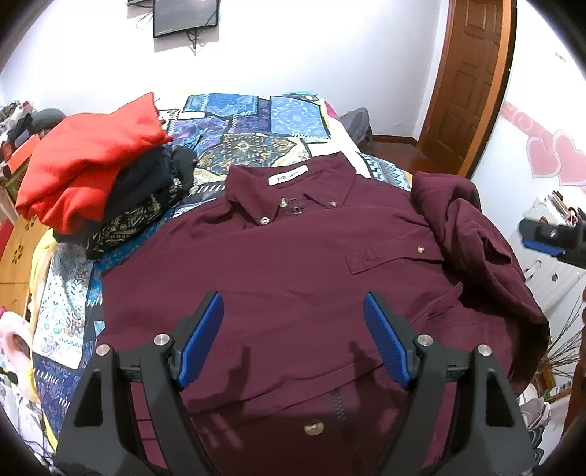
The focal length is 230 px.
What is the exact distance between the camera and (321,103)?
0.773 meters

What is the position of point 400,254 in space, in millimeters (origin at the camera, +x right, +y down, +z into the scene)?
(105, 17, 203)

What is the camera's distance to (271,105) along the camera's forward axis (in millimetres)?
673

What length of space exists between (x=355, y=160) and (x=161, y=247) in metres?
0.345

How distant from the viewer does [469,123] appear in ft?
4.161

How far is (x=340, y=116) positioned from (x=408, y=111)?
30.78 inches

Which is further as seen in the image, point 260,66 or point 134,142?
point 260,66

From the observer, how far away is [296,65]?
3.939ft

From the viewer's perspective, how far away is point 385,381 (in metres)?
0.121

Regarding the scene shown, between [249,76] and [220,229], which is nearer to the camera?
[220,229]

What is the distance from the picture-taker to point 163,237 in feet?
0.914

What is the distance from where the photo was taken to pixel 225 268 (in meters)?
0.228

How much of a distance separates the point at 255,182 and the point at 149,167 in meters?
0.180

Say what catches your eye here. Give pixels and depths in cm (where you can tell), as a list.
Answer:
- maroon button-up shirt (286,264): 22.0 cm
- wooden door (472,80)
- patchwork bedspread (256,121): 62.9 cm

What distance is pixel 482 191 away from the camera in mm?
911

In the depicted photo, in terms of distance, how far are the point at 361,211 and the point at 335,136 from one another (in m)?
0.565

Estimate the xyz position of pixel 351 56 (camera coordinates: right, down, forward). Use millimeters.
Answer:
(429, -1337, 1224)

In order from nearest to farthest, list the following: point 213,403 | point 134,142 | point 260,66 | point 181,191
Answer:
point 213,403, point 134,142, point 181,191, point 260,66
